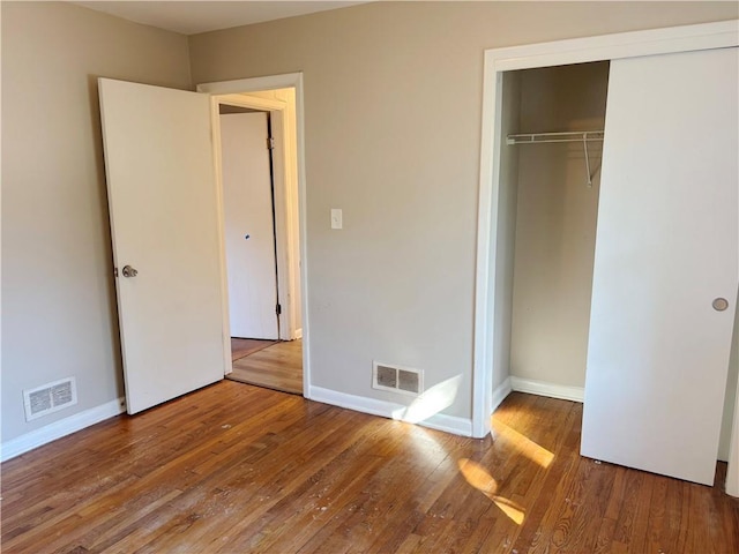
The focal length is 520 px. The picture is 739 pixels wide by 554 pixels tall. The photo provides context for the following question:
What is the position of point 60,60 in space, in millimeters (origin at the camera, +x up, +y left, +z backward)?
(1177, 1679, -2803)

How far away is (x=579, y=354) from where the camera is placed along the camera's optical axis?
10.9 ft

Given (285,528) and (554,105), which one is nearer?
(285,528)

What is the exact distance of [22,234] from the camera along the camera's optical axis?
8.84ft

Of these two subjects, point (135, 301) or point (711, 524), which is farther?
point (135, 301)

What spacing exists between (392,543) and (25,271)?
7.54ft

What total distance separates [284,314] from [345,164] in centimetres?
204

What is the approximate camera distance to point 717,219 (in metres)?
2.22

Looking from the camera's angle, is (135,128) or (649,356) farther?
(135,128)

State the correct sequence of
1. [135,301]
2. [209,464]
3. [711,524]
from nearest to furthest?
[711,524] < [209,464] < [135,301]

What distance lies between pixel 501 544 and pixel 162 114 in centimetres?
298

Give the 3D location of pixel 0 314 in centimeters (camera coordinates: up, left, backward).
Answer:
(-19, 190, -265)

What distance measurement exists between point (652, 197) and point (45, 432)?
11.1 ft

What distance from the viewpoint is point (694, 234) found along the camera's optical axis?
227 centimetres

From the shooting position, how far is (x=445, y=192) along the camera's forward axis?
2.77 metres

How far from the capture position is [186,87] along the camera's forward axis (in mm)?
3561

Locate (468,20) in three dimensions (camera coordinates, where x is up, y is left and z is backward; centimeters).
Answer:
(129, -49, -258)

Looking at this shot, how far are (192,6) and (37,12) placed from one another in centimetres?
77

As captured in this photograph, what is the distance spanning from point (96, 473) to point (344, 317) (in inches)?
61.5

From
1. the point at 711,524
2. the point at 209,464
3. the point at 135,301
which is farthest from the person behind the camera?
the point at 135,301

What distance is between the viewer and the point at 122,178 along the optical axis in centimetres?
302

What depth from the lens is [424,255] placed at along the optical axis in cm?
290

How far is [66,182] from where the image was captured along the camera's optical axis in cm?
288
